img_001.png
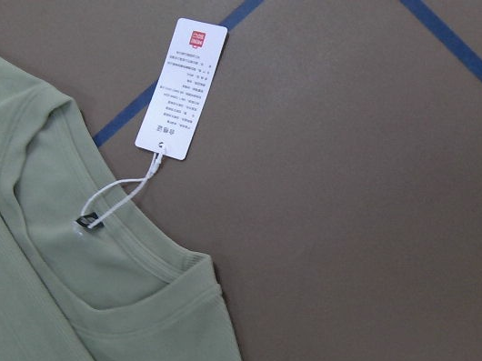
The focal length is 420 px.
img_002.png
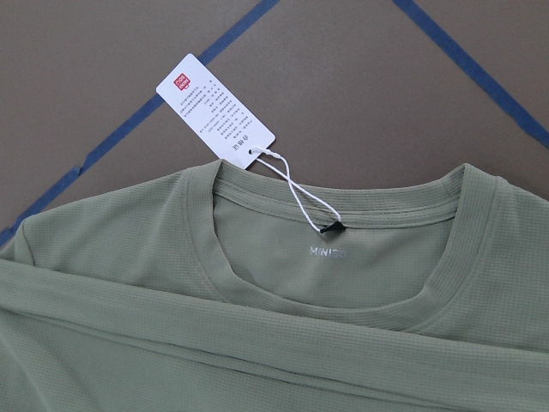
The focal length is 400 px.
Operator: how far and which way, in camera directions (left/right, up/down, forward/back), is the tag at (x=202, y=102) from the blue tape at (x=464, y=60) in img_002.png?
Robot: 181 millimetres left, then 20 millimetres down, then 32 millimetres forward
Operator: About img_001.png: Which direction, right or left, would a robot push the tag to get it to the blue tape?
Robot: Right
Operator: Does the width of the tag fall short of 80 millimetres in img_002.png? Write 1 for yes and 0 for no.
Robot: 1
